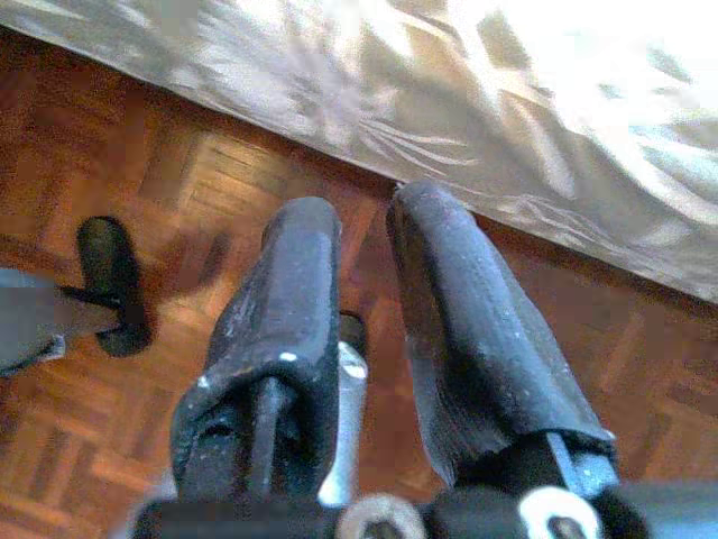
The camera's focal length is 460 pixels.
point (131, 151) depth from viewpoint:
0.658 m.
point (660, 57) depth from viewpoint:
0.260 m.
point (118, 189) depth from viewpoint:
0.664 m.
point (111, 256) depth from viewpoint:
0.646 m.
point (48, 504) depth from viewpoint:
0.716 m.
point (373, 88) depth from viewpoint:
0.338 m.
